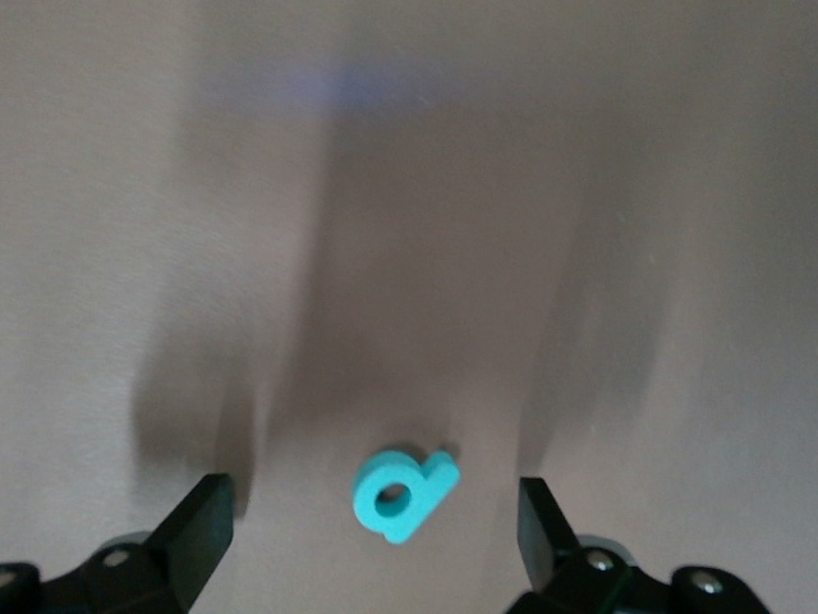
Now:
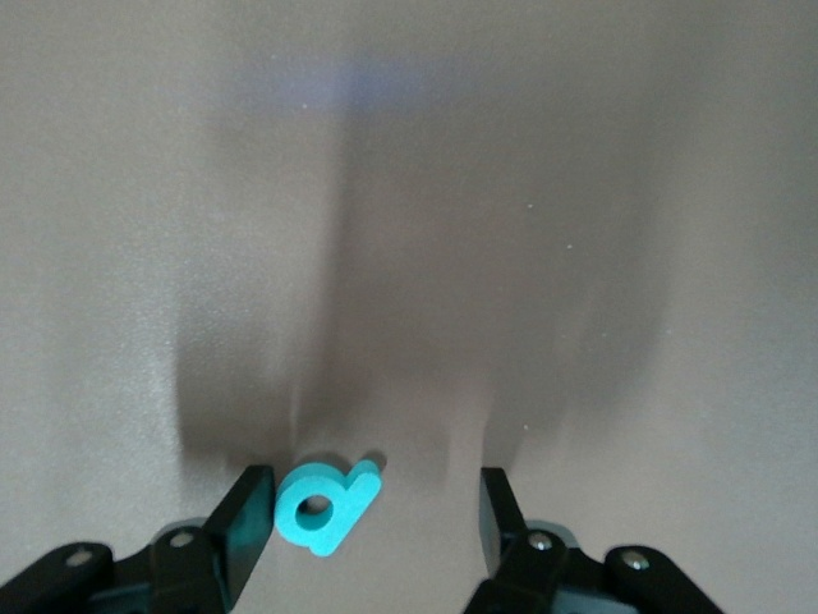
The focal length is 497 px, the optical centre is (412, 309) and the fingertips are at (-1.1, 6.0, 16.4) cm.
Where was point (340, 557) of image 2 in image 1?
[412, 544]
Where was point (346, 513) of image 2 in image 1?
[422, 501]
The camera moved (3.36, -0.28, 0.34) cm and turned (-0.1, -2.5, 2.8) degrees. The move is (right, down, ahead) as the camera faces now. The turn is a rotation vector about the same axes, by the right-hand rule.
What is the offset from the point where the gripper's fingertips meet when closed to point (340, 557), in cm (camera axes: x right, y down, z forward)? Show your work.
Same point in image 1: (412, 544)
Lens distortion: small
Without the rotation = (412, 544) rotated by (0.1, 2.5, -2.8) degrees = (445, 542)
Parallax in x = 445 - 340 = 105 px
Pixels from centre = 445 - 412 = 33 px
Depth = (focal length · move right - pixels from centre · move ahead) / parallax = (497 · 3.36 - 33 · 0.34) / 105 = (1669.92 - 11.22) / 105 = 1658.7 / 105 = 15.8 cm
Right of the camera = (x - centre x) · depth / focal length = (340 - 412) · 15.8 / 497 = -2.3 cm
Down from the camera = (y - centre y) · depth / focal length = (557 - 309) · 15.8 / 497 = 7.9 cm
Offset = (right, down, depth) - fingertips = (-2.3, 7.9, 15.8) - (-1.1, 6.0, 16.4) = (-1.2, 1.9, -0.6) cm
Between the fingers? no
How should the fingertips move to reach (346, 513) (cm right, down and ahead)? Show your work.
Same point in image 1: (422, 501)
Lens distortion: small
Without the rotation = (422, 501) rotated by (0.1, 2.5, -2.8) degrees = (453, 499)
Parallax in x = 453 - 346 = 107 px
Pixels from centre = 453 - 412 = 41 px
Depth = (focal length · move right - pixels from centre · move ahead) / parallax = (497 · 3.36 - 41 · 0.34) / 107 = (1669.92 - 13.94) / 107 = 1655.98 / 107 = 15.5 cm
Right of the camera = (x - centre x) · depth / focal length = (346 - 412) · 15.5 / 497 = -2.1 cm
Down from the camera = (y - centre y) · depth / focal length = (513 - 309) · 15.5 / 497 = 6.4 cm
Offset = (right, down, depth) - fingertips = (-2.1, 6.4, 15.5) - (-1.1, 6.0, 16.4) = (-1.0, 0.4, -0.9) cm
Between the fingers? yes
